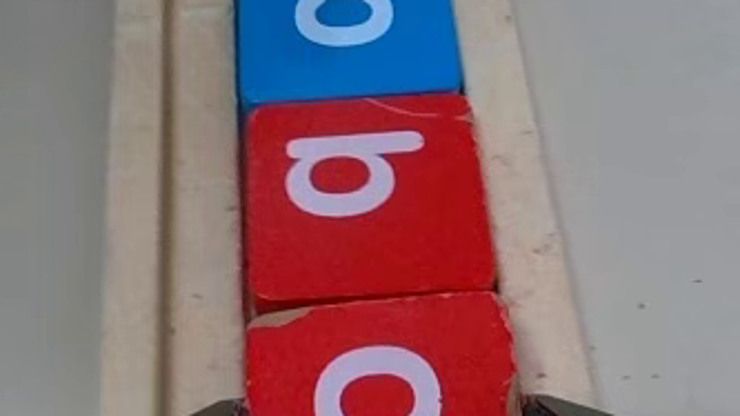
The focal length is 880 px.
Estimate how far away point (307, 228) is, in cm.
10.9
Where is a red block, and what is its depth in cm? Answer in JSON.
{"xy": [385, 408], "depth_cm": 9.3}
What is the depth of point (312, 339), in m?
0.098
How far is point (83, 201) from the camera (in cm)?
12.7
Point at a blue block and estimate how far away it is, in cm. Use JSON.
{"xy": [345, 18], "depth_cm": 12.3}
